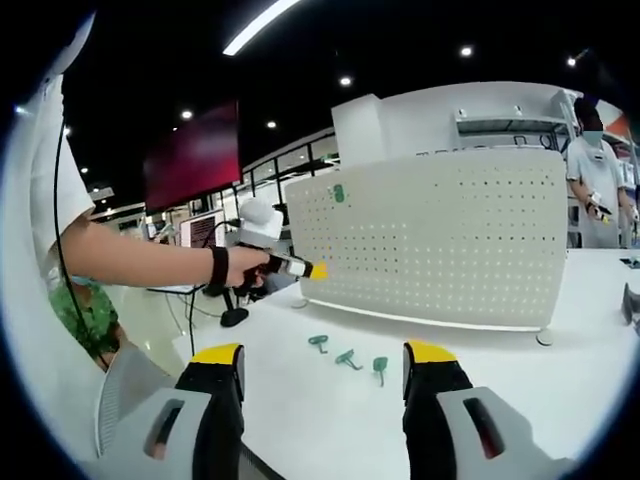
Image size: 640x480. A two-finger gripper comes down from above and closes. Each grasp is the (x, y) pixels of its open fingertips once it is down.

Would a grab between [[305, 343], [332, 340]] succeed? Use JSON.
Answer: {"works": true}

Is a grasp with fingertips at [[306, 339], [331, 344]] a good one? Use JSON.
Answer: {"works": false, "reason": "slips"}

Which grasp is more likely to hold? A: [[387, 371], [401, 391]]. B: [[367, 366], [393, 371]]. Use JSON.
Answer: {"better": "B", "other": "misses"}

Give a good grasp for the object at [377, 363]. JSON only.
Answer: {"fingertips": [[367, 370], [392, 369]]}

